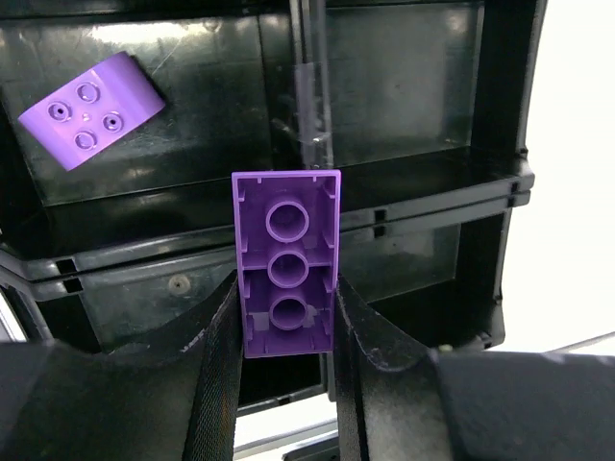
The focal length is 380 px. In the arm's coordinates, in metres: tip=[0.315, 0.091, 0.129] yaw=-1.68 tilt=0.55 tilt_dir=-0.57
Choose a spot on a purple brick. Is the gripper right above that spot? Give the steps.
Purple brick: pixel (287, 274)
Spot straight below the gripper: (291, 277)
Error right in the picture ≈ -0.004 m
Error up in the picture ≈ 0.007 m
Picture right, in the arm's axes = (cos(yaw), sin(yaw)) = (cos(-1.68), sin(-1.68)) = (-0.109, -0.994)
Picture up, in the arm's axes = (-sin(yaw), cos(yaw)) = (0.994, -0.109)
Move = error right × picture right + error up × picture up = -0.004 × (-0.109, -0.994) + 0.007 × (0.994, -0.109) = (0.007, 0.003) m
Target = tip + move = (0.315, 0.091) + (0.007, 0.003) = (0.322, 0.094) m
Length of the move = √(0.007² + 0.003²) = 0.008 m
Lined up (within 0.02 m)? 0.008 < 0.02, so yes
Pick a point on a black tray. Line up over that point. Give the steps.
Black tray: pixel (423, 192)
Spot straight below the gripper: (291, 277)
Error right in the picture ≈ 0.086 m
Error up in the picture ≈ 0.014 m
Picture right, in the arm's axes = (cos(yaw), sin(yaw)) = (cos(-1.68), sin(-1.68)) = (-0.109, -0.994)
Picture up, in the arm's axes = (-sin(yaw), cos(yaw)) = (0.994, -0.109)
Move = error right × picture right + error up × picture up = 0.086 × (-0.109, -0.994) + 0.014 × (0.994, -0.109) = (0.005, -0.087) m
Target = tip + move = (0.315, 0.091) + (0.005, -0.087) = (0.320, 0.004) m
Length of the move = √(0.005² + (-0.087)²) = 0.087 m
Lined up already (within 0.02 m)? 0.087 ≥ 0.02, so no
